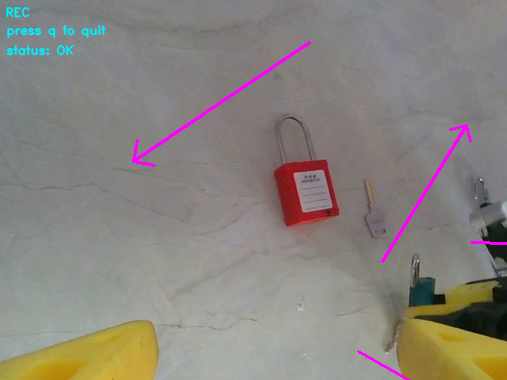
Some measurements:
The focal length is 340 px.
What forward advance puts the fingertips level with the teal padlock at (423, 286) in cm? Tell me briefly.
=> About 15.8 cm along the axis.
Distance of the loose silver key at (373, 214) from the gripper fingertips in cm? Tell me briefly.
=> About 22.9 cm.
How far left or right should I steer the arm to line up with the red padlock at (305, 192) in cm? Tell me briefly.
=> 2.3 cm right or so.
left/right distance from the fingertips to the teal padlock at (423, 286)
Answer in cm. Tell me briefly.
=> Around 12.2 cm right.
